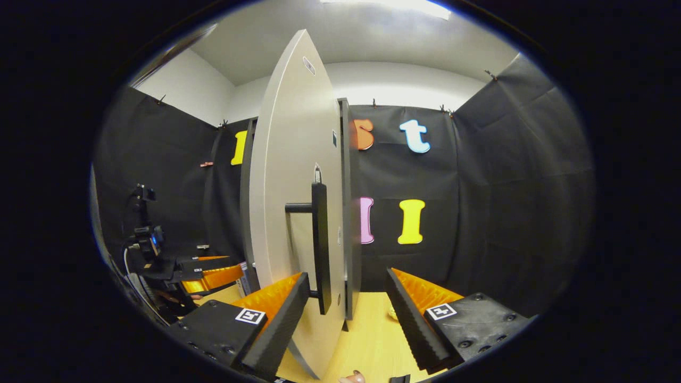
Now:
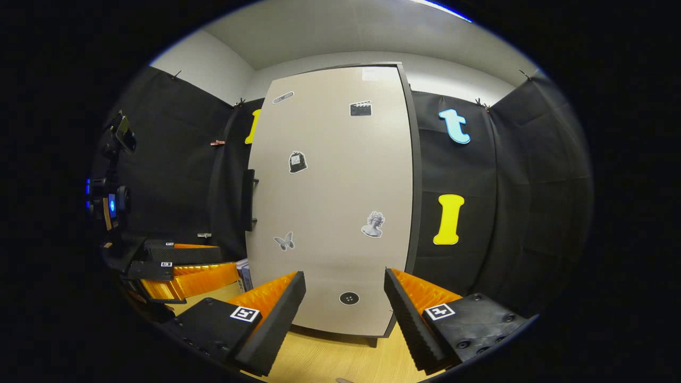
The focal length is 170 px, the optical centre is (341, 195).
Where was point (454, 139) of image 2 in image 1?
[413, 149]
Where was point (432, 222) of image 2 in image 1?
[395, 224]
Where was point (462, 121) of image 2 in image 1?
[422, 130]
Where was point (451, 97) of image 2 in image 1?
[414, 107]
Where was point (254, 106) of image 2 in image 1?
[236, 127]
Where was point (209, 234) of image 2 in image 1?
[207, 245]
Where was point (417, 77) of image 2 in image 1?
[384, 88]
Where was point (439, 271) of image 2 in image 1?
[408, 267]
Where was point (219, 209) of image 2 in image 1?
[213, 223]
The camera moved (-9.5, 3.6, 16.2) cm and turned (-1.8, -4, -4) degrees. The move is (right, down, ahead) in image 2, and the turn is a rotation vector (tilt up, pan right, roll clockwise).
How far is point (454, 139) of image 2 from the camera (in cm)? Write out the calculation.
Match in image 1: (413, 149)
Lens distortion: too large to triangulate
Depth by eye ≈ 76.6 cm
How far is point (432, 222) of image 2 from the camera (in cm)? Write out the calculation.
Match in image 1: (395, 224)
Lens distortion: too large to triangulate
Depth by eye ≈ 78.3 cm
